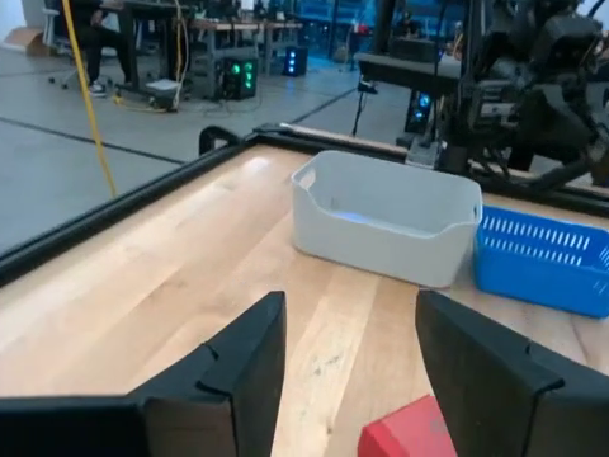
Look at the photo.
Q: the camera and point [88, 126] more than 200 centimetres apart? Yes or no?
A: Yes.
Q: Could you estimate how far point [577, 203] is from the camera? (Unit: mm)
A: 648 millimetres.
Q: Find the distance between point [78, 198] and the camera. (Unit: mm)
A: 2303 millimetres.
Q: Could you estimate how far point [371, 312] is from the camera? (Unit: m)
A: 0.373 metres.
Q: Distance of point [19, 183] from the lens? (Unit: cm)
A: 238.7 centimetres.
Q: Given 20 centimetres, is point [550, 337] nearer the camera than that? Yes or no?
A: No.
